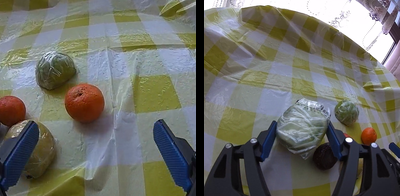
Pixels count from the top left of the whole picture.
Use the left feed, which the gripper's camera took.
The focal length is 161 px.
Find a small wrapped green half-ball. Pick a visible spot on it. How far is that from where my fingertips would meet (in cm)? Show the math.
Where the fingertips would meet: at (98, 124), depth ~ 12.9 cm
Small wrapped green half-ball: at (55, 70), depth ~ 19.4 cm
Forward = object depth - fingertip depth = 19.4 - 12.9 = 6.5 cm
Right of the fingertips ~ -5.2 cm
Down from the fingertips ~ -4.8 cm
Straight-line distance = sqrt(forward**2 + right**2 + down**2) = sqrt(6.5**2 + (-5.2)**2 + (-4.8)**2) = 9.6 cm
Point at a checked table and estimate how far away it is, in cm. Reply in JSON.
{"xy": [187, 69], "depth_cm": 20.6}
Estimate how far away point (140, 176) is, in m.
0.121
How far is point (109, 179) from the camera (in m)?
0.122
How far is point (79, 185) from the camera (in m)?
0.120
